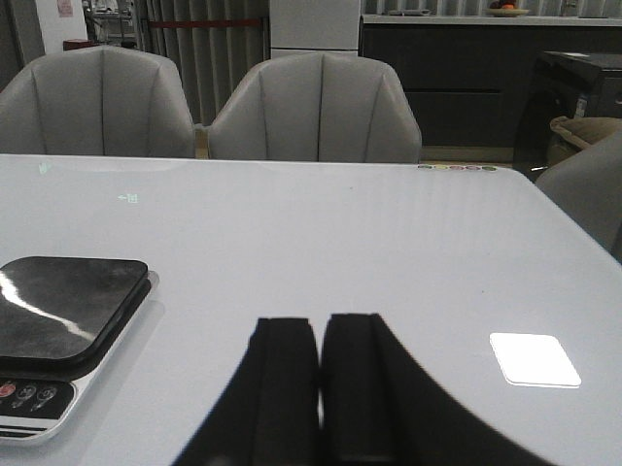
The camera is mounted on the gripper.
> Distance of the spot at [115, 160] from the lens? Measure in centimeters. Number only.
87.2
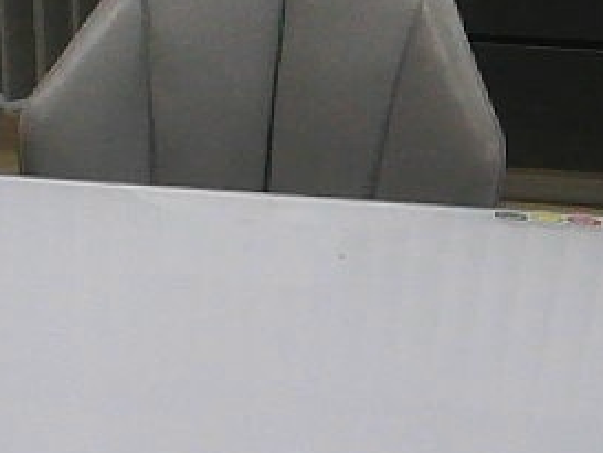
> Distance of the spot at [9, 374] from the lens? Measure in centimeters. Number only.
55.5
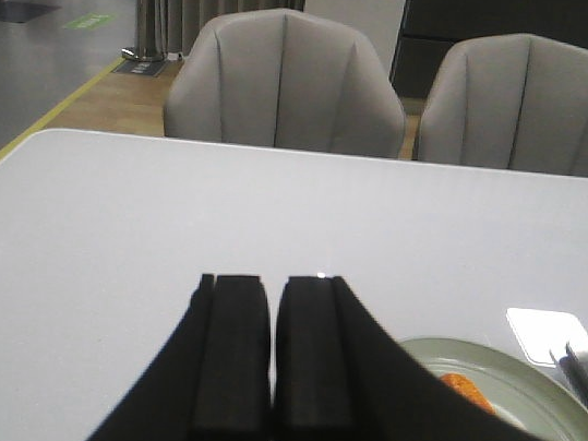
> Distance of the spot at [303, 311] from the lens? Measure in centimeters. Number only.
10.2
